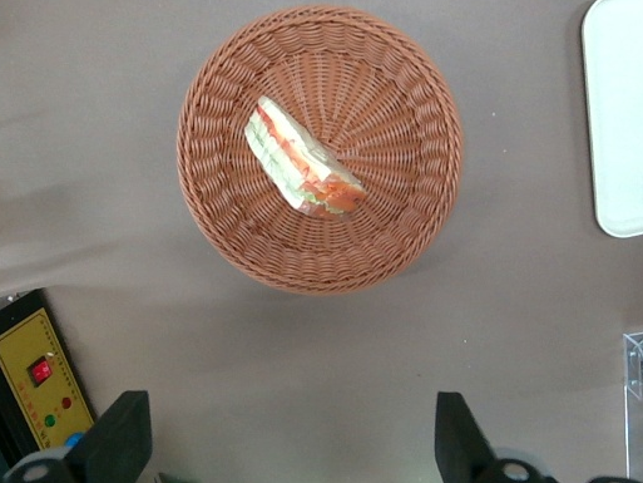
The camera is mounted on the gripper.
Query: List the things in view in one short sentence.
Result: There's a sandwich in a round wicker basket, a white tray, a black and yellow control box, a clear plastic object and two dark gripper fingers on a grey surface.
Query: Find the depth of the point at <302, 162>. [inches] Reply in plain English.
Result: Somewhere near 17.6 inches.
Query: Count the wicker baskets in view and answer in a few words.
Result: Just one basket.
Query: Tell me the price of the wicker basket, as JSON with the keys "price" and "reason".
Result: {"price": null, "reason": "The photo can't show what the basket cost, and no price tag is in view."}
